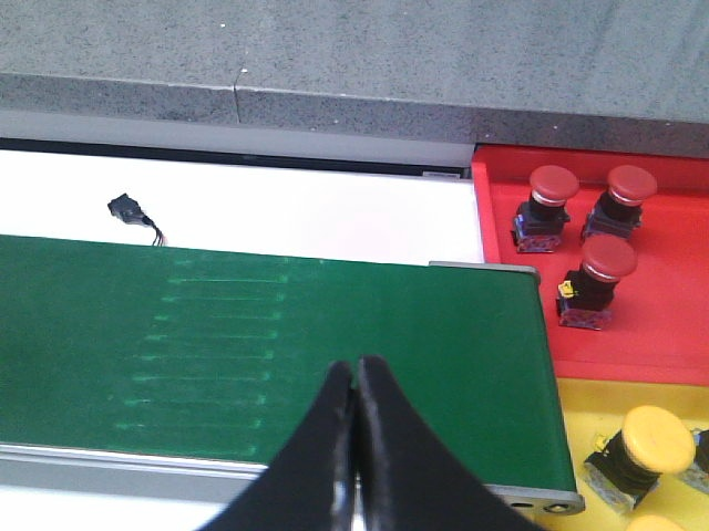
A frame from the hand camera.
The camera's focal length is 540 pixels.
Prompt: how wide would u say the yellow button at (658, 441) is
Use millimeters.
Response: Roughly 38 millimeters.

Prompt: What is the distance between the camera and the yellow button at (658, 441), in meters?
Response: 0.30 meters.

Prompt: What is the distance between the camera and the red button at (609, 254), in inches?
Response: The depth is 15 inches.

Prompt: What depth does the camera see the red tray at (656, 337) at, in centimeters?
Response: Estimated at 43 centimeters.

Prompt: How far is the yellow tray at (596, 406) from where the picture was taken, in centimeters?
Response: Roughly 39 centimeters.

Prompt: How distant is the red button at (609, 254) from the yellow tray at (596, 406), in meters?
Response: About 0.11 meters apart.

